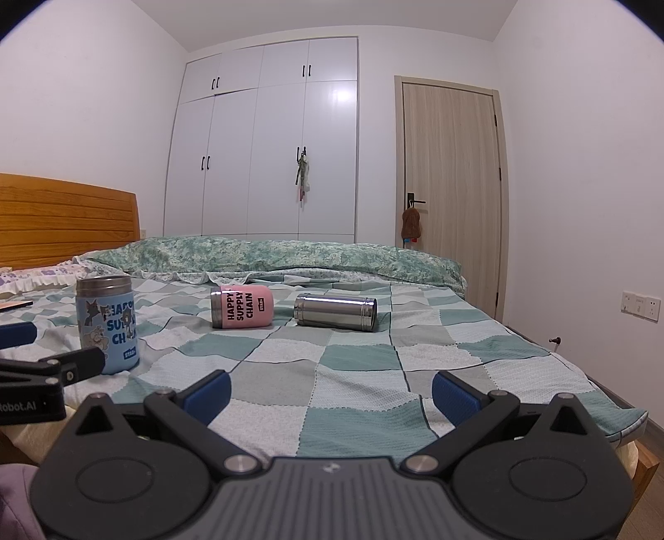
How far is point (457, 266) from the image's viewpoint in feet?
4.192

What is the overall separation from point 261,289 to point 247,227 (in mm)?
2004

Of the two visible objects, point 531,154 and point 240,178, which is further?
point 240,178

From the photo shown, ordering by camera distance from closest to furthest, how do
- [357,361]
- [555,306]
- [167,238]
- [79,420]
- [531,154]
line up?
[79,420] < [357,361] < [167,238] < [555,306] < [531,154]

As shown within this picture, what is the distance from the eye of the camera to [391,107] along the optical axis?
213.3cm

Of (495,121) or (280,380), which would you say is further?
(495,121)

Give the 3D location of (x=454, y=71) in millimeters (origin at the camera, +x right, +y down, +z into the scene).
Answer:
(1061, -1998, 2003)

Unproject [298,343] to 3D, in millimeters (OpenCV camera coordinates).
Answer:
(-53, 66, 469)

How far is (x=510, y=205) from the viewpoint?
7.034 feet

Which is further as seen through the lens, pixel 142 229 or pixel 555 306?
pixel 142 229

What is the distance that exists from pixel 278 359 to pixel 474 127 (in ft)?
8.440

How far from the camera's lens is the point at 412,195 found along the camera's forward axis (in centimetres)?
223.2

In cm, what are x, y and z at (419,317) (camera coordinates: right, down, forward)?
(16.9, 3.3, 58.7)

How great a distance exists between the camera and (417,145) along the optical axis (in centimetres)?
216.4

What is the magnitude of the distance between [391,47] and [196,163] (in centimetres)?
204.7

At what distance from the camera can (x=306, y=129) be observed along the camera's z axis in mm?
2236

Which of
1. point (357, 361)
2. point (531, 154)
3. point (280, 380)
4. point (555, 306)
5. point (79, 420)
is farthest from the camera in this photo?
point (531, 154)

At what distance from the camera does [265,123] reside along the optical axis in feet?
7.419

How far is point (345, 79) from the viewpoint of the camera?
212.9 centimetres

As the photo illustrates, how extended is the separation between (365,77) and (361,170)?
2.938 feet

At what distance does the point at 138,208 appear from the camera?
211.4cm

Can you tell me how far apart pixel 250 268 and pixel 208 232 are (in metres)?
1.542

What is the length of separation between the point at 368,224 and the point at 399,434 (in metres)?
2.208
